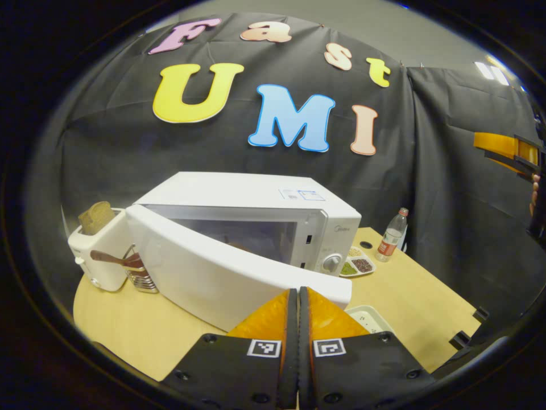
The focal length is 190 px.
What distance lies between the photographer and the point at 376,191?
900mm

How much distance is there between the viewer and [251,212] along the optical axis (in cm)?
31.3

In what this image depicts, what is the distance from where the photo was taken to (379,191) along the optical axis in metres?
0.90

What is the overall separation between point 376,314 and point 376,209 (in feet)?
2.51

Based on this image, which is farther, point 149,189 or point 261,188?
point 149,189

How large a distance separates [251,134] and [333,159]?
415 mm

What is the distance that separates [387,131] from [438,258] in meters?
0.92

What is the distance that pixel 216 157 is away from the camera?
2.189 feet

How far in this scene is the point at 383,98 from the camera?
0.74 metres

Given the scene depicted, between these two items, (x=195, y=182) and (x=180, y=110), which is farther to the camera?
(x=180, y=110)

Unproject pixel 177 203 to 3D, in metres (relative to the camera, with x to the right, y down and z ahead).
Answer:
(-0.174, -0.005, 0.297)

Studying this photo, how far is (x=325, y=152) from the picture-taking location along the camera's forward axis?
799 millimetres

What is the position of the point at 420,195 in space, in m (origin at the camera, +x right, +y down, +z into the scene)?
(0.814, -0.071, 0.774)

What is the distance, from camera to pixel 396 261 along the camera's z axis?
57.3 cm

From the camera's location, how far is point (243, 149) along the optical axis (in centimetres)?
69.2

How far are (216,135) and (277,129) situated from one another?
0.25m

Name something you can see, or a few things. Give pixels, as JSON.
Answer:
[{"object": "table", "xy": [161, 330]}]

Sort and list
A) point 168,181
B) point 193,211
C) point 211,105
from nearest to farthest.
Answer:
point 193,211 → point 168,181 → point 211,105
